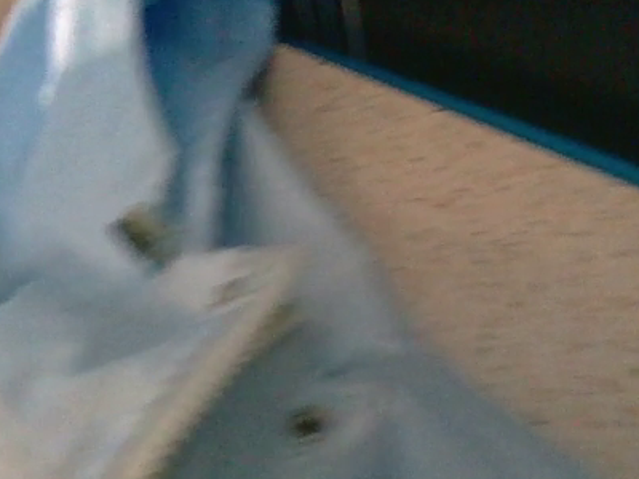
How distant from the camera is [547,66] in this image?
264mm

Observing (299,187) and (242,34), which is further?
(242,34)

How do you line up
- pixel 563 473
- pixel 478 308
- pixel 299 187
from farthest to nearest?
pixel 299 187 → pixel 478 308 → pixel 563 473

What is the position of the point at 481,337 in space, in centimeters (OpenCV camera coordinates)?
(5.5, 3.4, 21.5)

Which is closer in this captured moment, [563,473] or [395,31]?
[563,473]

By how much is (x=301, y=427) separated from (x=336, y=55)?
0.23 m

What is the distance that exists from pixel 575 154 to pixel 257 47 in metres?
0.16

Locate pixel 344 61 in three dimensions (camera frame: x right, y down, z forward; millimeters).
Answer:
(13, -96, 348)

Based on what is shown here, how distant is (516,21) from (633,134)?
0.06 m

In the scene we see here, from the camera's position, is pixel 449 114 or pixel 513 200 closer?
pixel 513 200

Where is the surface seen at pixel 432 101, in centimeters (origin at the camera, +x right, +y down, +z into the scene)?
(5.3, -6.6, 31.1)

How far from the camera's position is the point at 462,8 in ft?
0.91

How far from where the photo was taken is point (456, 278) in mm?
232

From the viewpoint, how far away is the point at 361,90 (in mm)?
313

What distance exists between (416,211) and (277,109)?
0.336 feet

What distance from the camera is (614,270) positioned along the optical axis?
0.22m

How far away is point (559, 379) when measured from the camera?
19.9 centimetres

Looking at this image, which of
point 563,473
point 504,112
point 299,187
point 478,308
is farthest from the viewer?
point 504,112

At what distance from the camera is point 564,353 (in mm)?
205

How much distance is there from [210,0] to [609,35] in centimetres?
18.6

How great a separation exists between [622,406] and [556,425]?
0.02 m

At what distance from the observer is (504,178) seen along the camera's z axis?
10.14 inches

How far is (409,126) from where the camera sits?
28.9 centimetres
